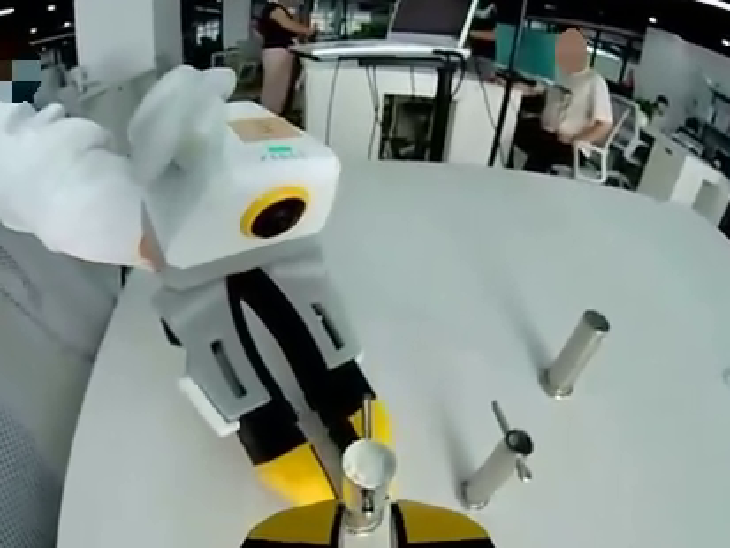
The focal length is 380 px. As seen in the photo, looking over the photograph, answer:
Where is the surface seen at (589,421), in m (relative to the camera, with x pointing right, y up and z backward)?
(0.154, -0.092, -0.207)

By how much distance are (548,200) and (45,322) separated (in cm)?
59.3

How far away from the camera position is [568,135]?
1789mm

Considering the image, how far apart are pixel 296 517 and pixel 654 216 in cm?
76.3

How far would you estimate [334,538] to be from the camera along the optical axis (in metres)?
0.080

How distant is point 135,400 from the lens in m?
0.195

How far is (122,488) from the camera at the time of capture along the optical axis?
14.8 centimetres

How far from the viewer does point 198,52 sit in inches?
151.42

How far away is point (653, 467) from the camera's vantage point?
17.5 cm

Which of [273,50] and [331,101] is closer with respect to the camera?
[331,101]

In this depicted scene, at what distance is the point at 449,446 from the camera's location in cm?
19.1

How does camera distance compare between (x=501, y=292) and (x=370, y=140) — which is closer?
(x=501, y=292)

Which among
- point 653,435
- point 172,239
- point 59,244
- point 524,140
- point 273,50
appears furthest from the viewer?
point 273,50

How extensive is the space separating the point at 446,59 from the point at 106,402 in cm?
61.7

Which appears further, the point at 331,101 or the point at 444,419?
the point at 331,101

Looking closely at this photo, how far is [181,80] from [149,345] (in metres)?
0.194

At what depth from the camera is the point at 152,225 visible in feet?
0.422

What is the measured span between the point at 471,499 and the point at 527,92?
2.184 meters

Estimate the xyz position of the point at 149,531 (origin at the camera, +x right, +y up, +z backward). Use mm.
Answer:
(-109, -125, -132)

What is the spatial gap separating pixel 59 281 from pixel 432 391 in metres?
0.288

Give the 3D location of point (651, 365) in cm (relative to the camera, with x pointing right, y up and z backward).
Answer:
(25.3, -6.6, -25.3)

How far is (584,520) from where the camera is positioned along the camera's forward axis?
0.497 feet

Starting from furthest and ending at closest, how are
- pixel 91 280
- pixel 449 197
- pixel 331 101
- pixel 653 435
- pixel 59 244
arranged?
pixel 331 101 → pixel 449 197 → pixel 91 280 → pixel 653 435 → pixel 59 244
